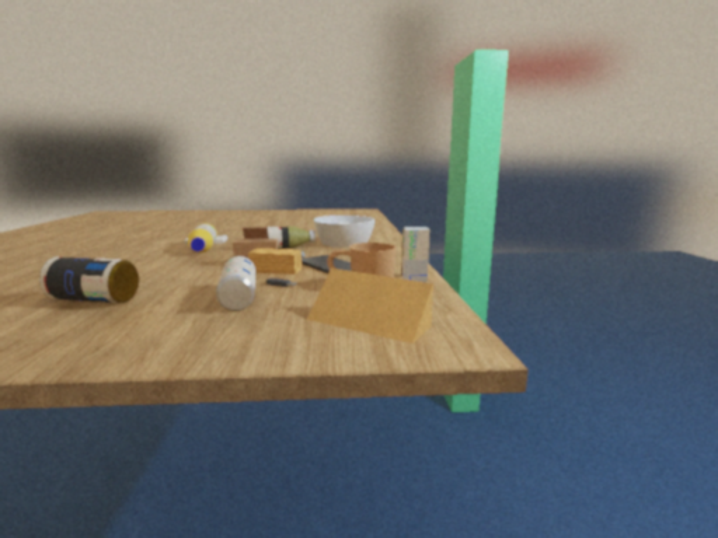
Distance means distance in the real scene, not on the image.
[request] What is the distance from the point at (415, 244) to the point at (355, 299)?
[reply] 14.7 centimetres
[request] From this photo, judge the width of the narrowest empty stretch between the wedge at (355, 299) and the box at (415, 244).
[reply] 9.3 centimetres
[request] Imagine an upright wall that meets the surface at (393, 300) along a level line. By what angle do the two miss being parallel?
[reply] 47°
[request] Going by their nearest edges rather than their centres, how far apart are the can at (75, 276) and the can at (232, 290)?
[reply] 12.4 centimetres
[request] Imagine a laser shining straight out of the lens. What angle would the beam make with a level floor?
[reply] 14°
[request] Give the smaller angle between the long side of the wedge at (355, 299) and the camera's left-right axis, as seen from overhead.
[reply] 30°
